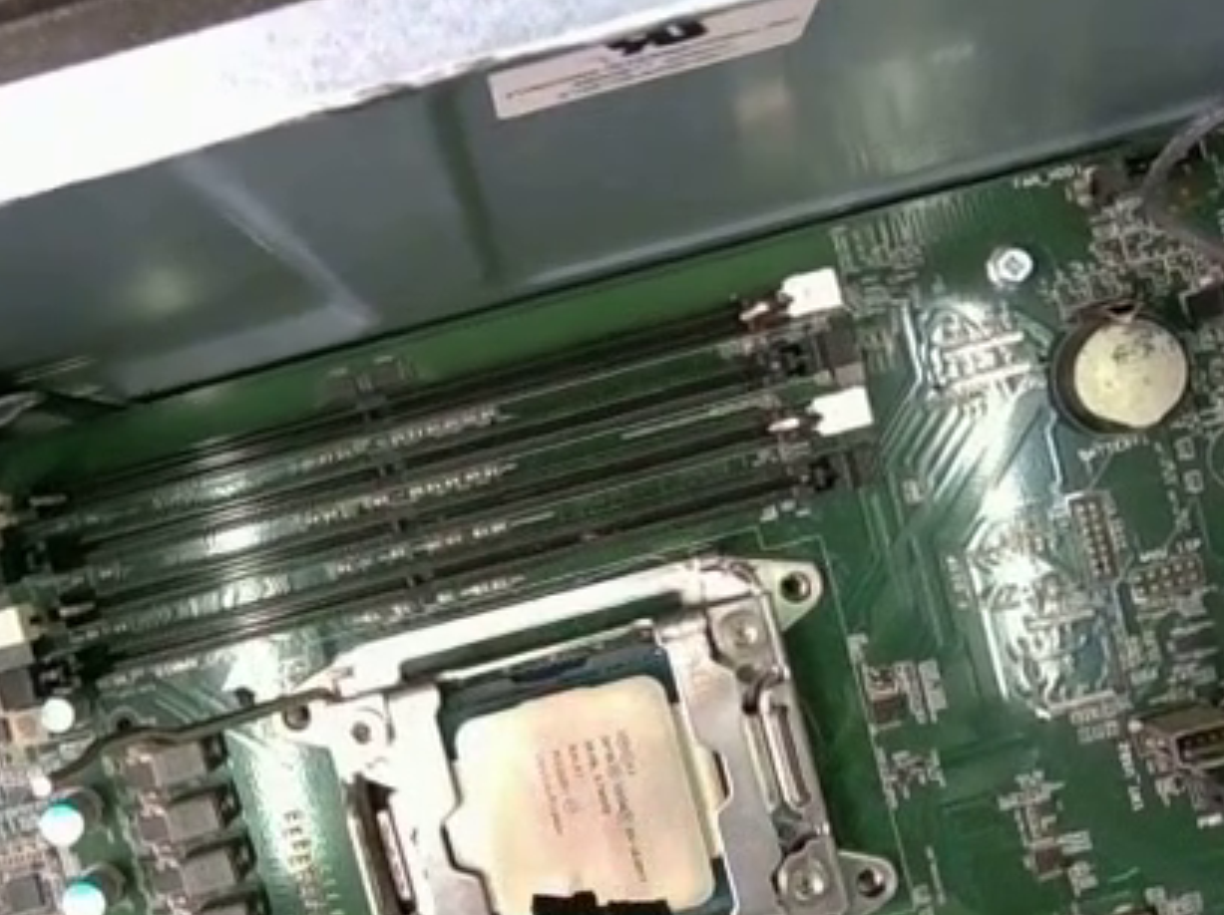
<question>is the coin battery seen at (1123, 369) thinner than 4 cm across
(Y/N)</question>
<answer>Y.</answer>
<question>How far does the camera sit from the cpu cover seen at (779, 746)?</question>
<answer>~21 cm.</answer>
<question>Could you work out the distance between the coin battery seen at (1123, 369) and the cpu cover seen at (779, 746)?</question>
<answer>~9 cm.</answer>
